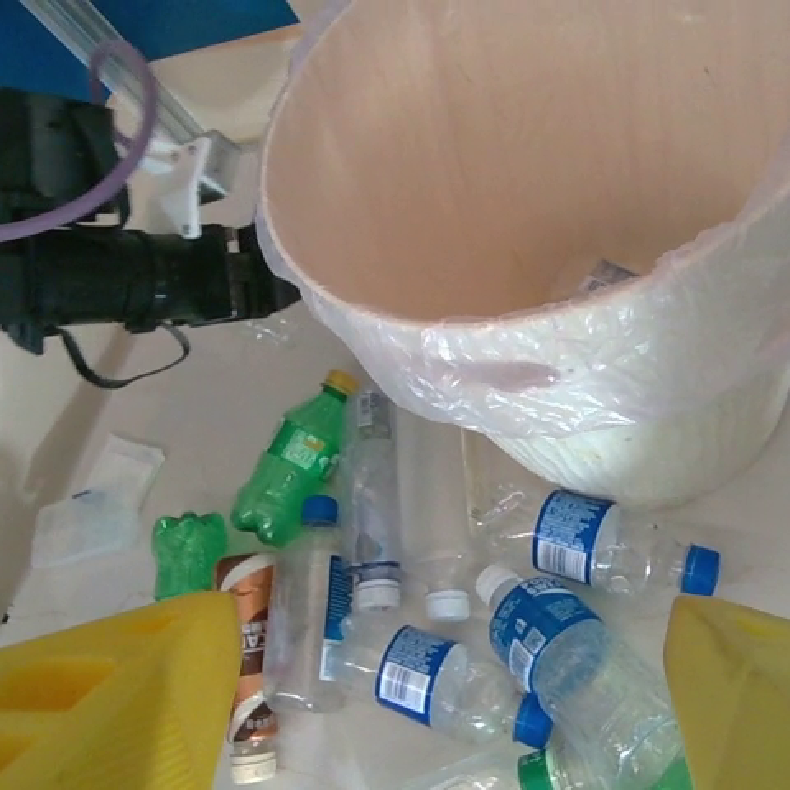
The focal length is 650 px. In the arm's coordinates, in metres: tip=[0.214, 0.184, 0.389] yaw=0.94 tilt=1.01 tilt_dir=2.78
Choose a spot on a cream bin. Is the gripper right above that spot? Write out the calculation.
Cream bin: pixel (580, 213)
Where the gripper would land: (681, 714)
Gap right in the picture ~ -0.014 m
Gap up in the picture ~ 0.338 m
Picture right, in the arm's axes = (cos(yaw), sin(yaw)) = (cos(0.94), sin(0.94)) = (0.590, 0.808)
Picture up, in the arm's axes = (-sin(yaw), cos(yaw)) = (-0.808, 0.590)
Move = gap right * picture right + gap up * picture up = -0.014 * (0.590, 0.808) + 0.338 * (-0.808, 0.590) = (-0.281, 0.188) m
New position = tip + move = (0.214, 0.184) + (-0.281, 0.188) = (-0.067, 0.372) m
Distance to move = sqrt((-0.281)**2 + 0.188**2) = 0.338 m
Lined up (within 0.02 m)? 0.338 >= 0.02, so no
